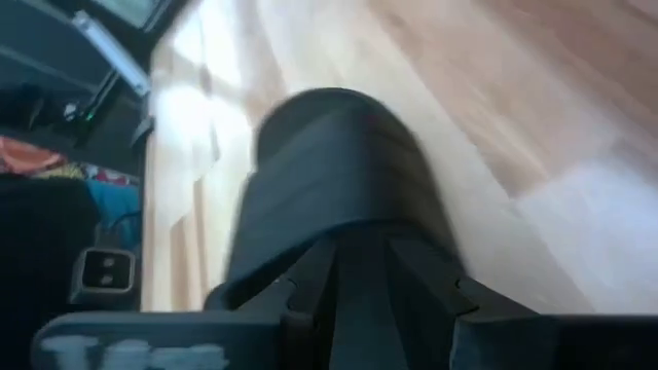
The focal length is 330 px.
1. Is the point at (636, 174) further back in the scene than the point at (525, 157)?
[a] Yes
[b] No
[b] No
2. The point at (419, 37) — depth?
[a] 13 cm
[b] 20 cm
[b] 20 cm
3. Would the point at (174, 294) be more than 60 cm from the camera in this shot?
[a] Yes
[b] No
[b] No
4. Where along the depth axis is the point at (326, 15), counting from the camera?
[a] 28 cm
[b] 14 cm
[a] 28 cm
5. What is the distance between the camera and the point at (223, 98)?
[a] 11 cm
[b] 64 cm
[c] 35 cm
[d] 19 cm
[c] 35 cm
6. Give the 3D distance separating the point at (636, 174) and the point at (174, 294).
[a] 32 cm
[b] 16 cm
[a] 32 cm
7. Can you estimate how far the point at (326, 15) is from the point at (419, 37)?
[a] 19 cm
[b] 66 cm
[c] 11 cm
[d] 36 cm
[c] 11 cm
